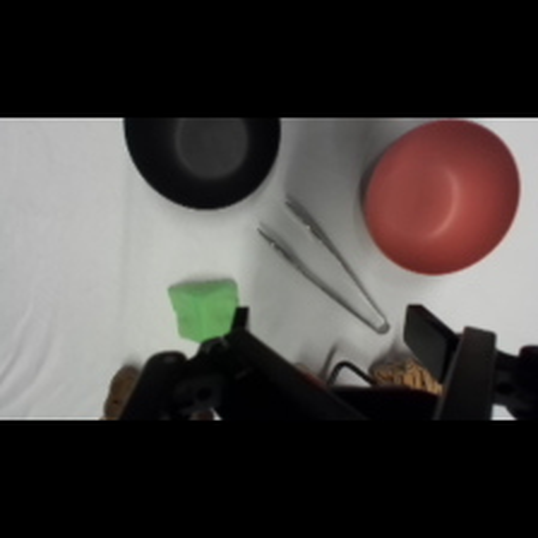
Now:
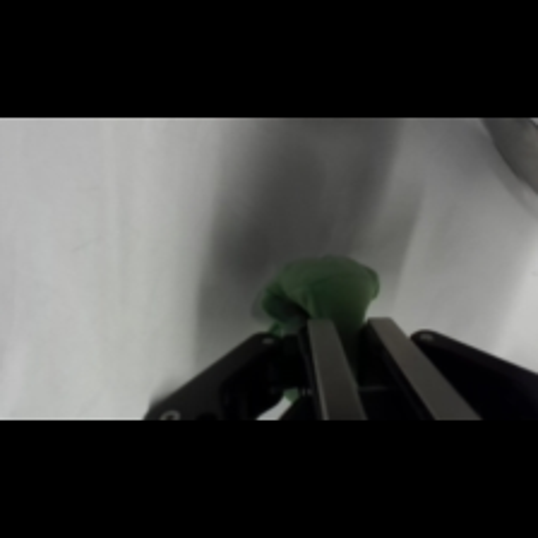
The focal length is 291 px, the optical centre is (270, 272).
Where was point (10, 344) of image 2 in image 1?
[56, 333]
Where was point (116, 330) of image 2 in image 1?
[105, 327]
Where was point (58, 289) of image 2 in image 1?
[79, 307]
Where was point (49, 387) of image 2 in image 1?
[73, 356]
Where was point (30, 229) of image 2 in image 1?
[68, 280]
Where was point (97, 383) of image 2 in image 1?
[96, 354]
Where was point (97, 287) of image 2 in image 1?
[97, 306]
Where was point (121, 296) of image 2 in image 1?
[108, 310]
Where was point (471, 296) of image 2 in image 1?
[276, 312]
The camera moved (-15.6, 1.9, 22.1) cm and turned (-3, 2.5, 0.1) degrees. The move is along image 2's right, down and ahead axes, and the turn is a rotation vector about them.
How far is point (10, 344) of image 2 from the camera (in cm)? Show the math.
Match in image 1: (56, 333)
Lens distortion: small
Corrected for the turn = (56, 333) rotated by (3, -2.5, -0.1) degrees = (38, 319)
Disparity in x = 38 − 10 = 28 px
Pixels from centre = 38 − 270 = -232 px
Depth = (focal length × move right − pixels from centre × move ahead) ÷ disparity = (291 × (-15.6) − (-232) × 22.1) ÷ 28 = (-4539.6 − (-5127.2)) ÷ 28 = 587.6 ÷ 28 = 21.0 cm
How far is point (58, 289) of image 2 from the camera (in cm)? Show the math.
Match in image 1: (79, 307)
Lens distortion: small
Corrected for the turn = (79, 307) rotated by (3, -2.5, -0.1) degrees = (61, 293)
Disparity in y = 293 − 289 = 4 px, too small to triangulate
Estimated depth ≈ 20.4 cm
